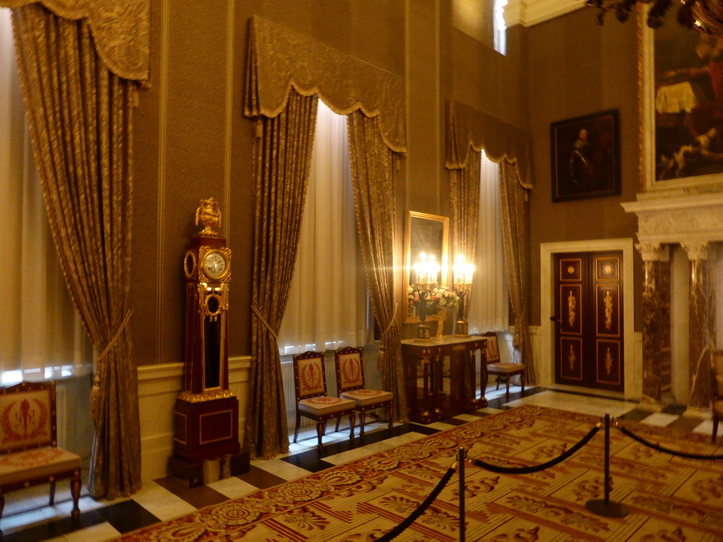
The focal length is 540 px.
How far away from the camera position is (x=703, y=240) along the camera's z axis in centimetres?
705

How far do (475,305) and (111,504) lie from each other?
601 cm

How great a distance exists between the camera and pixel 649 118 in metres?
7.87

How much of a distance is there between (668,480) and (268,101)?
504 cm

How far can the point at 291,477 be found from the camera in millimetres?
4629

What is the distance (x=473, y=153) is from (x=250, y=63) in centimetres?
394

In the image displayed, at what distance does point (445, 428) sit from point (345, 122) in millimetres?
3825

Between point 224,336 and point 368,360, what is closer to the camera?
point 224,336

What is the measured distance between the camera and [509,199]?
29.1ft

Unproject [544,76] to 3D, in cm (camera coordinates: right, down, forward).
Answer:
(316, -336, 935)

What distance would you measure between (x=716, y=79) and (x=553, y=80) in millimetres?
2559

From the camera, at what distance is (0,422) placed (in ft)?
12.4

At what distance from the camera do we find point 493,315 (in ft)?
29.6

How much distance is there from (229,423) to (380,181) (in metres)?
3.41

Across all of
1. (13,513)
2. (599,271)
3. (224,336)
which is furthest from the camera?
(599,271)

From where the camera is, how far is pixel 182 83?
16.0 ft

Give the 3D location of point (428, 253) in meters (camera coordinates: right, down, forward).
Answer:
(0.93, -0.25, 7.42)

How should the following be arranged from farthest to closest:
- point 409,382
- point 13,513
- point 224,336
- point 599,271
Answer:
point 599,271 > point 409,382 > point 224,336 > point 13,513

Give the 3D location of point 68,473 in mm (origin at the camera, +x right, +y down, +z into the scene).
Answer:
(-2009, 1389, 3713)

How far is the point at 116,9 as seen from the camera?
439 cm

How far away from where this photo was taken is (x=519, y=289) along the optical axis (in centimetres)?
899

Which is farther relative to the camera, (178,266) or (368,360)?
(368,360)
